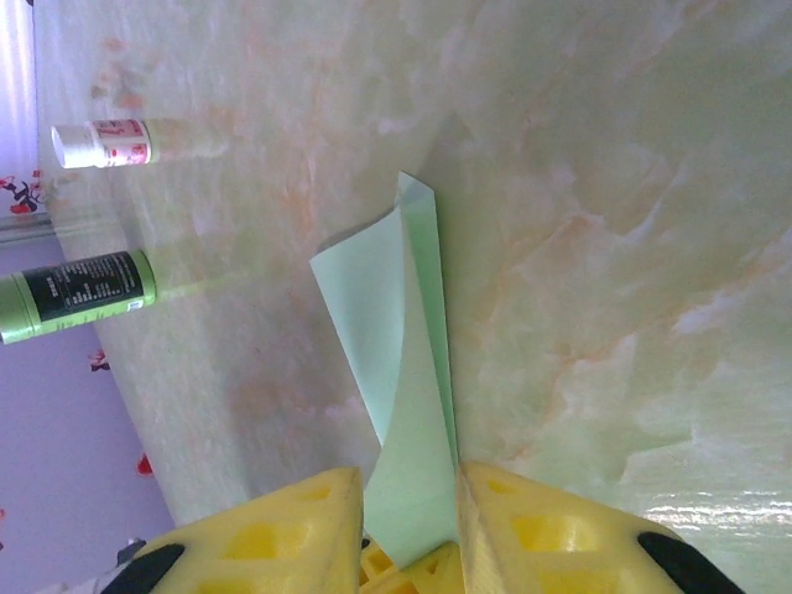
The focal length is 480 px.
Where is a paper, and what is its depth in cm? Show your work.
Pixel: (378, 277)
Edge pixels: (372, 225), (409, 564)
Size in pixels = √((409 − 372)² + (564 − 225)²) = 341 px
Real size ≈ 12.8 cm
Distance = focal length × real size ÷ size in pixels = 480 × 12.8 ÷ 341 = 18.0 cm
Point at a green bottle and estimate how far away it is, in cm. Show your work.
Pixel: (47, 300)
Edge pixels: (65, 264), (80, 323)
Size in pixels = √((80 − 65)² + (323 − 264)²) = 61 px
Real size ≈ 4.6 cm
Distance = focal length × real size ÷ size in pixels = 480 × 4.6 ÷ 61 = 36.2 cm
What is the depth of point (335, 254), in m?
0.202
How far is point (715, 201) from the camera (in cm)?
10.1
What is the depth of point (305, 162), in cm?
20.2
